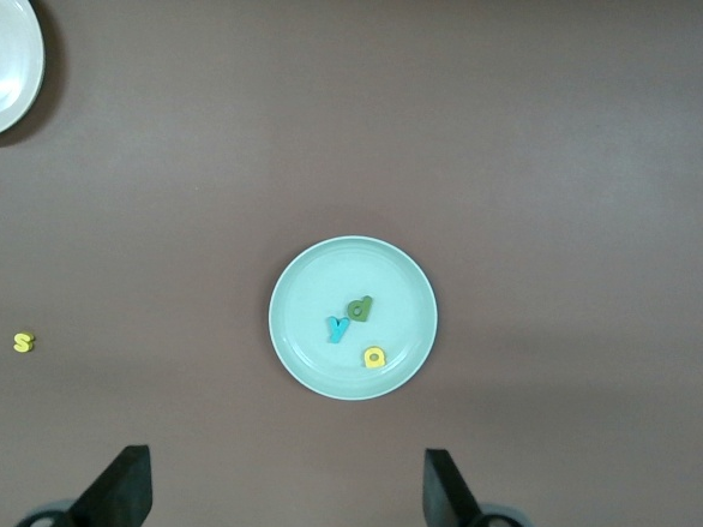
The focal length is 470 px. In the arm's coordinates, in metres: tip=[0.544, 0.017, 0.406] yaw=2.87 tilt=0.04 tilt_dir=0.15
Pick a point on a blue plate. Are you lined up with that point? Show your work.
Blue plate: at (358, 279)
Going straight down, the gripper lands at: (322, 295)
Gap right in the picture ≈ 0.042 m
Gap up in the picture ≈ 0.019 m
Picture right, in the arm's axes = (cos(yaw), sin(yaw)) = (cos(2.87), sin(2.87)) = (-0.963, 0.268)
Picture up, in the arm's axes = (-sin(yaw), cos(yaw)) = (-0.268, -0.963)
Move = gap right × picture right + gap up × picture up = 0.042 × (-0.963, 0.268) + 0.019 × (-0.268, -0.963) = (-0.046, -0.007) m
Target = tip + move = (0.544, 0.017) + (-0.046, -0.007) = (0.498, 0.010) m
Length of the move = √((-0.046)² + (-0.007)²) = 0.047 m
Lined up (within 0.02 m)? 0.047 ≥ 0.02, so no
